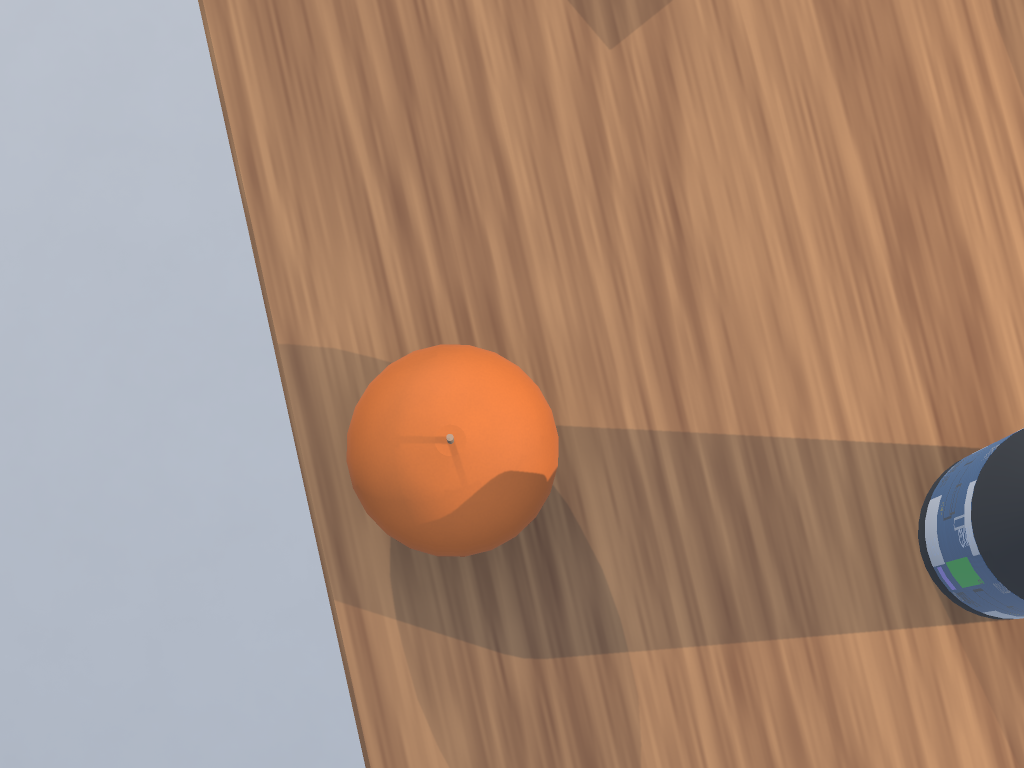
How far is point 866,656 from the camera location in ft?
2.875

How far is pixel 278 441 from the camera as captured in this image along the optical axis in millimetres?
1830

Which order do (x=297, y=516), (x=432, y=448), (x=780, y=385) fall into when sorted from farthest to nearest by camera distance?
1. (x=297, y=516)
2. (x=780, y=385)
3. (x=432, y=448)

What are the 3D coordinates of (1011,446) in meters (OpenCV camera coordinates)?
(0.164, 0.021, 0.765)

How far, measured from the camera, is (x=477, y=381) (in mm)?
823

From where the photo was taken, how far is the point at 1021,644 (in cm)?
87.7

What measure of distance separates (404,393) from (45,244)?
1085 millimetres

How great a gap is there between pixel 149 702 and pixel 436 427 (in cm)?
104.7

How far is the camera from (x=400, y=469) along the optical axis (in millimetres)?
817

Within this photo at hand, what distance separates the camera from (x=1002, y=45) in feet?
2.975

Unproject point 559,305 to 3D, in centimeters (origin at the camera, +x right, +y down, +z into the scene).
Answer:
(1.8, -3.0, 89.3)

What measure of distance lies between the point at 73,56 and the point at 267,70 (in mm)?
1008

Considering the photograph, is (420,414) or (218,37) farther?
(218,37)

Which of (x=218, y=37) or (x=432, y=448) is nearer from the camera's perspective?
(x=432, y=448)

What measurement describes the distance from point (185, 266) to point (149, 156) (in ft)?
0.309

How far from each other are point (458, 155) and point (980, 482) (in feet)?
0.816

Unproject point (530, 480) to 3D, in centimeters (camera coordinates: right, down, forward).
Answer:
(0.7, 3.4, 82.5)

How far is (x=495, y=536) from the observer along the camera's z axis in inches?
32.73

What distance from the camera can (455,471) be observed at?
814 mm

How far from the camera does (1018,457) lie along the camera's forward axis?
0.759 metres

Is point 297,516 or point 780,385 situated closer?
point 780,385

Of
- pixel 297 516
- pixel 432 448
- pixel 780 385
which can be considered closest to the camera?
pixel 432 448

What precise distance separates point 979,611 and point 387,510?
224 millimetres
